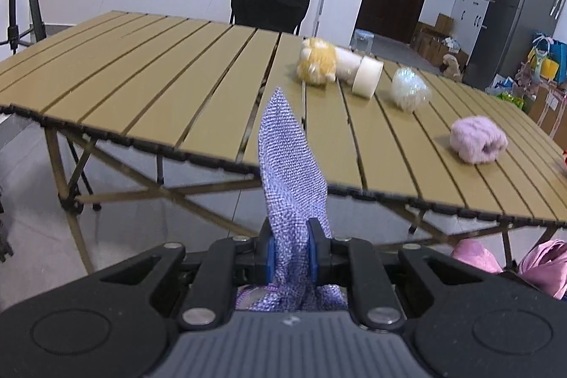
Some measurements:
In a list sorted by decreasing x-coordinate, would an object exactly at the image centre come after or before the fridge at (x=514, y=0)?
after
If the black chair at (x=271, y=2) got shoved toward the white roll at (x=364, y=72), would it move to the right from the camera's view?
yes
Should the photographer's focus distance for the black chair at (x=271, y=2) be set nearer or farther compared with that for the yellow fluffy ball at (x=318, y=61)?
farther
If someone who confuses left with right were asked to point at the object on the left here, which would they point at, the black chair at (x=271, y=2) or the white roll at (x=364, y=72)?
the white roll
